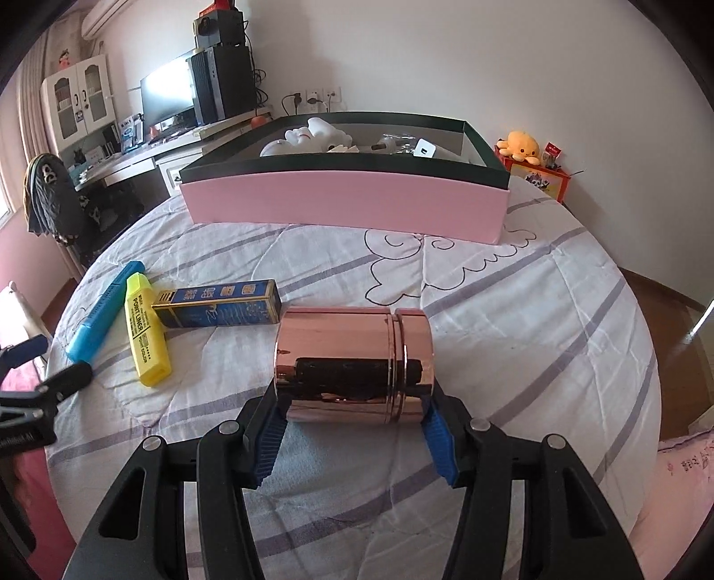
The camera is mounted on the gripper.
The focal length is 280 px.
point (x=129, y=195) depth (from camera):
124cm
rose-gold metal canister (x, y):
(x=355, y=362)
